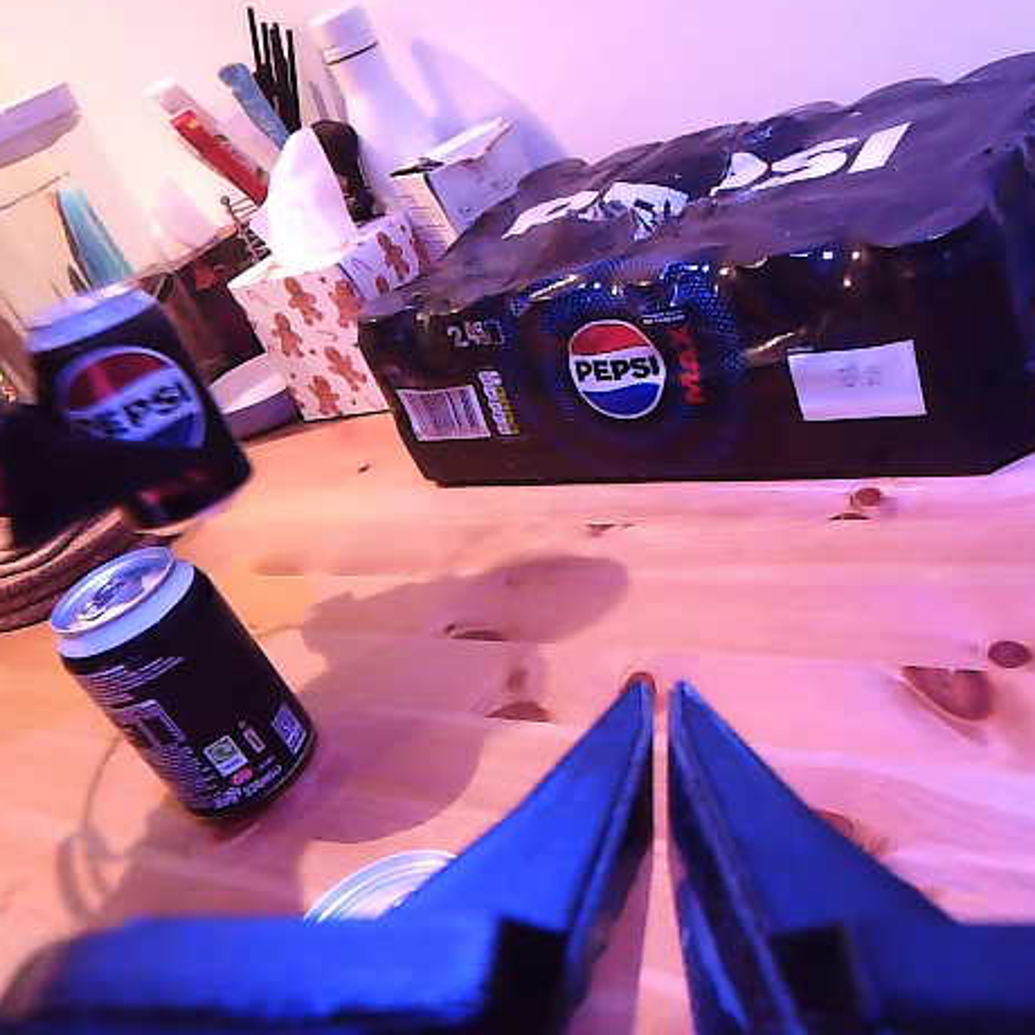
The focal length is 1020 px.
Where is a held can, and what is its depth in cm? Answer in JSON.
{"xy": [133, 406], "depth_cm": 47.3}
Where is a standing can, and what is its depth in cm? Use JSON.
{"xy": [181, 680], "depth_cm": 42.4}
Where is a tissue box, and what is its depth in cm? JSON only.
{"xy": [320, 271], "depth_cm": 73.8}
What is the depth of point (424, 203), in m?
0.773
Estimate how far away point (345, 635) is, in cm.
55.7
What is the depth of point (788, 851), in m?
0.088
